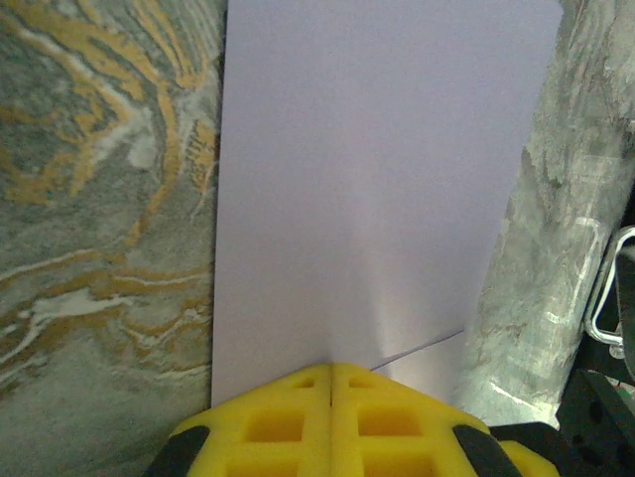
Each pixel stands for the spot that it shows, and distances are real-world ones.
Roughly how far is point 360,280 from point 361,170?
2.7cm

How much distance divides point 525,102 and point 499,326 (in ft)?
0.33

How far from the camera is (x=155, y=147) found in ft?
0.17

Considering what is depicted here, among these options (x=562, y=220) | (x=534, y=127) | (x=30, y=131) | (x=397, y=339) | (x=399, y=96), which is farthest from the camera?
(x=562, y=220)

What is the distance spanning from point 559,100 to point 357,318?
131 mm

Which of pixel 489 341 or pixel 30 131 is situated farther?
pixel 489 341

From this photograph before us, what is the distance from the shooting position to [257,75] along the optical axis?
6.0 centimetres

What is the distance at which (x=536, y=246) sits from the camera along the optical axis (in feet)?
0.62

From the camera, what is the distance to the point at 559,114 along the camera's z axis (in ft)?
0.53

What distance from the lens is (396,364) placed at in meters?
0.12

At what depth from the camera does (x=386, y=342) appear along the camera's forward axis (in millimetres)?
110

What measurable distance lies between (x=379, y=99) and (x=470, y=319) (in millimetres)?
104

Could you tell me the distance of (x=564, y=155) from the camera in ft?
0.59

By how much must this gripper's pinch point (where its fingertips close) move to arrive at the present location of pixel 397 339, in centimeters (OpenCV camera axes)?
(2.1, -0.6, 2.1)

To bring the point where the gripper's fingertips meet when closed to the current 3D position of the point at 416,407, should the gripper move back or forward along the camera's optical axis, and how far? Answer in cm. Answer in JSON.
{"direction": "back", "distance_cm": 2.4}

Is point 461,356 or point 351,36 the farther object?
point 461,356

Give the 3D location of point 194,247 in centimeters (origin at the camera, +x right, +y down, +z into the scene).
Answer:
(-2.0, 0.1, 6.1)

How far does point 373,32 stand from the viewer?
0.07 m

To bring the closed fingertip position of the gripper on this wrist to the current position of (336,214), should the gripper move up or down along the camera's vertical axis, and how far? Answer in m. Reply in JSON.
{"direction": "up", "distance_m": 0.040}

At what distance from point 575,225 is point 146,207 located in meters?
0.26

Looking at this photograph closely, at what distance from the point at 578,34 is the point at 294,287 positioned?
0.526 ft

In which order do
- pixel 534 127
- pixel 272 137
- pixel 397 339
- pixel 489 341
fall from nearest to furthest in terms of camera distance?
pixel 272 137
pixel 397 339
pixel 534 127
pixel 489 341

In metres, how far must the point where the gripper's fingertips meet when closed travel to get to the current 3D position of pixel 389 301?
0.03

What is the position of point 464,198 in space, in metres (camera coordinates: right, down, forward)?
(0.044, -0.013, 0.121)

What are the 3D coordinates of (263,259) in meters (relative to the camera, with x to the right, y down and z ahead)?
(-0.011, 0.004, 0.071)

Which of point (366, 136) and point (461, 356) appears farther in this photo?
point (461, 356)

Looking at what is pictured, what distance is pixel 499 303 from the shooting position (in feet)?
0.56
